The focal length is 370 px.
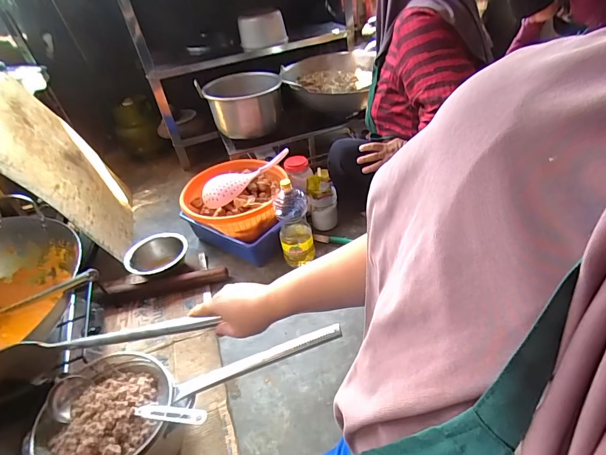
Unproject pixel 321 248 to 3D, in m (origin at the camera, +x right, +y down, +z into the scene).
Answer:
(0.065, 0.073, 1.274)

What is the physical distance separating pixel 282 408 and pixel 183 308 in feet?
1.529

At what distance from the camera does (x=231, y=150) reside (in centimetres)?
150.8

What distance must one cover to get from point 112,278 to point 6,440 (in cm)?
47.8

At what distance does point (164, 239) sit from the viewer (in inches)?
52.27

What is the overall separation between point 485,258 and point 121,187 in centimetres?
173.5

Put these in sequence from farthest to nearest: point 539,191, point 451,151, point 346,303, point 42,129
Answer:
point 42,129
point 346,303
point 451,151
point 539,191

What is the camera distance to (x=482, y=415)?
0.484 feet

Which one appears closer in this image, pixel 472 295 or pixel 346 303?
pixel 472 295

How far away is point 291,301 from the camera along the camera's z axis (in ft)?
1.597

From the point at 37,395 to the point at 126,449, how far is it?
14.33 inches

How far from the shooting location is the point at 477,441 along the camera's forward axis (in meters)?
0.151

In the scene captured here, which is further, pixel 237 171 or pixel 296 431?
pixel 237 171

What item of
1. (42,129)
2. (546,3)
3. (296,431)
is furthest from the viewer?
(546,3)

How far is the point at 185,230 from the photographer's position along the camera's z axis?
1473mm

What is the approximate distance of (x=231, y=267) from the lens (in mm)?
1263

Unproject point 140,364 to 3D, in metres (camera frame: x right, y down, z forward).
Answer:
(-0.370, 0.315, 0.880)

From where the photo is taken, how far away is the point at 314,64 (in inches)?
67.78

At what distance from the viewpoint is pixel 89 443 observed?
72.7 cm

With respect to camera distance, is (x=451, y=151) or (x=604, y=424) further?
(x=451, y=151)

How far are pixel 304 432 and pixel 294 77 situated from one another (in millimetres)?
1483

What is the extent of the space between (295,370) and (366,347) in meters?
0.782

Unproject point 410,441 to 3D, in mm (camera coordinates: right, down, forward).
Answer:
(53, 106, 181)
